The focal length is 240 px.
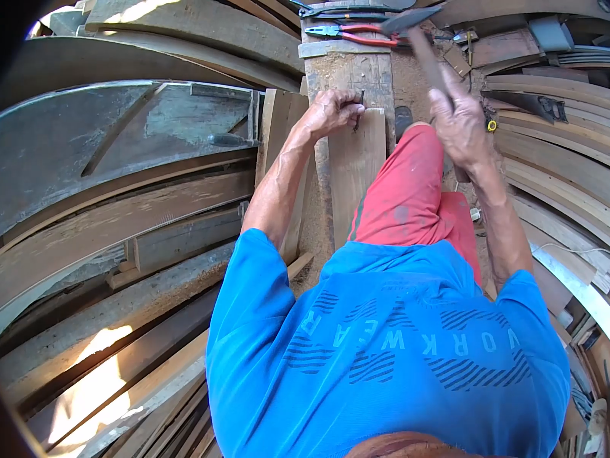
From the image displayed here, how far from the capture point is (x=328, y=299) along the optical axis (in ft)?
0.96

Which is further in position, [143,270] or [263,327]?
[143,270]

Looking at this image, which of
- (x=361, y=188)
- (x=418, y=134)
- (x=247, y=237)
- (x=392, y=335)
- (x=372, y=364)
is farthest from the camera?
(x=361, y=188)

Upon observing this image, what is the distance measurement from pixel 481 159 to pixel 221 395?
1.301 ft

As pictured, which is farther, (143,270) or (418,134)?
(143,270)

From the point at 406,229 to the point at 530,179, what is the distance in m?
1.02

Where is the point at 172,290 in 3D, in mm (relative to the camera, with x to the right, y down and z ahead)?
(-388, 173, 584)

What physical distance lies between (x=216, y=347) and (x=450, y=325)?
27.1 cm

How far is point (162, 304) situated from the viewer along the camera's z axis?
564mm

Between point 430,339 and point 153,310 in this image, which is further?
point 153,310

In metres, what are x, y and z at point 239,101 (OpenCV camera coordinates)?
(-0.191, -0.352, 0.570)

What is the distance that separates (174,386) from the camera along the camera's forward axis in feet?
1.83

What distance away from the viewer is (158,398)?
19.45 inches

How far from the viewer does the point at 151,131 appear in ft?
1.28

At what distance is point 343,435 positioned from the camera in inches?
5.23

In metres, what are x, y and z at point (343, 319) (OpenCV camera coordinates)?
(0.044, 0.109, 0.265)

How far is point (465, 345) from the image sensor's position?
191 millimetres

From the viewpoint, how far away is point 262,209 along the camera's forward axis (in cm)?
38.3

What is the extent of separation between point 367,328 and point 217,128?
594mm

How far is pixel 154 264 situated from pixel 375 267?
586mm

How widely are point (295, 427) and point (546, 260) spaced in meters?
1.55

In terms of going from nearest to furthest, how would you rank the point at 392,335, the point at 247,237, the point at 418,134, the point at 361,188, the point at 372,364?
the point at 372,364 → the point at 392,335 → the point at 247,237 → the point at 418,134 → the point at 361,188

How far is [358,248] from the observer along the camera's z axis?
44.9cm
